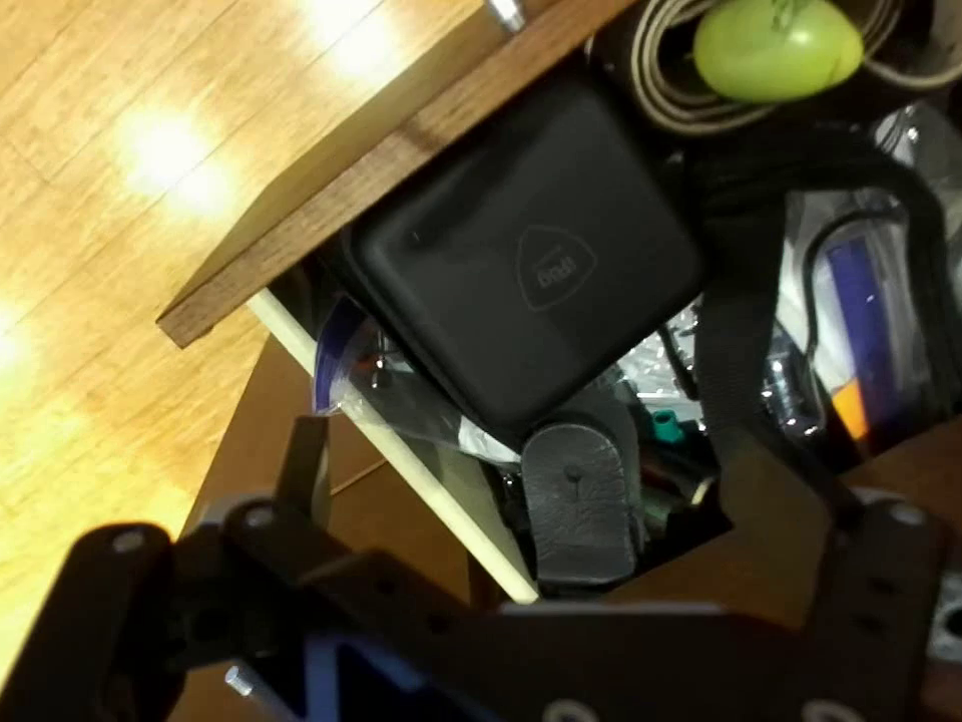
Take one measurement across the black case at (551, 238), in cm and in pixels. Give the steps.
Actual size ≈ 11.8 cm
Opposite edges: (414, 353), (646, 160)
Size in pixels = √((646 − 414)² + (353 − 160)²) = 302 px
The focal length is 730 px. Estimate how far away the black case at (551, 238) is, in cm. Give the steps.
Distance from the camera = focal length × actual size ÷ size in pixels = 730 × 11.8 ÷ 302 = 28.5 cm
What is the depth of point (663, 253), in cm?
29.6
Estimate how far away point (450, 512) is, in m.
0.354
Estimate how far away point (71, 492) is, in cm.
156.2
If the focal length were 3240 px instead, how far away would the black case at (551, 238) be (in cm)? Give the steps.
Distance from the camera = focal length × actual size ÷ size in pixels = 3240 × 11.8 ÷ 302 = 126.6 cm
